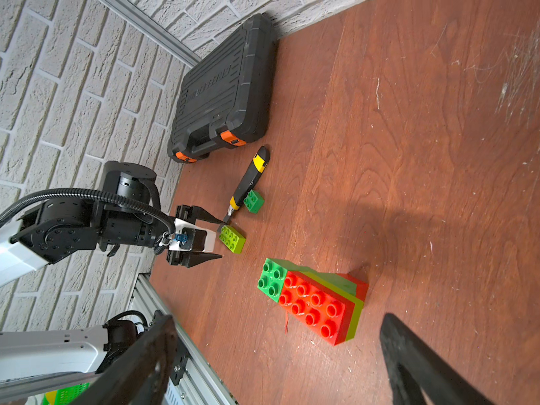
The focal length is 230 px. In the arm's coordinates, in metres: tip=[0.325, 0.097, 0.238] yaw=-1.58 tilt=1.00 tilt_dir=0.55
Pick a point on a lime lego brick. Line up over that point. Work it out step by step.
Lime lego brick: pixel (230, 237)
Going straight down, the gripper lands at: (406, 299)
Error right in the image ≈ -0.311 m
Error up in the image ≈ 0.096 m
Image right, in the arm's axes = (cos(yaw), sin(yaw)) = (cos(-1.58), sin(-1.58)) = (-0.009, -1.000)
Image up, in the arm's axes = (-sin(yaw), cos(yaw)) = (1.000, -0.009)
Move = error right × image right + error up × image up = -0.311 × (-0.009, -1.000) + 0.096 × (1.000, -0.009) = (0.099, 0.310) m
Goal = tip + move = (0.325, 0.097) + (0.099, 0.310) = (0.424, 0.407) m
Length of the move = √(0.099² + 0.310²) = 0.325 m
Already lined up (within 0.02 m)? 0.325 ≥ 0.02, so no
